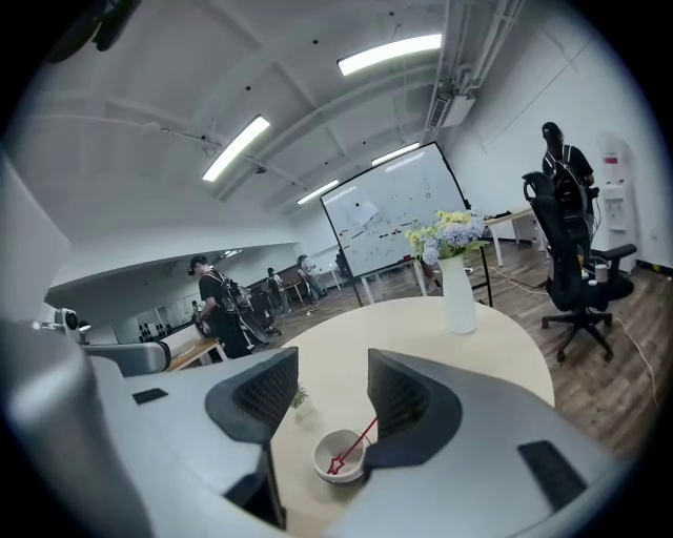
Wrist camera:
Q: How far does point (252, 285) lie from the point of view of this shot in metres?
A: 4.66 metres
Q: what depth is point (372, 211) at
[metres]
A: 1.32 metres
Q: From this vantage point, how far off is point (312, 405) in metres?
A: 0.33 metres
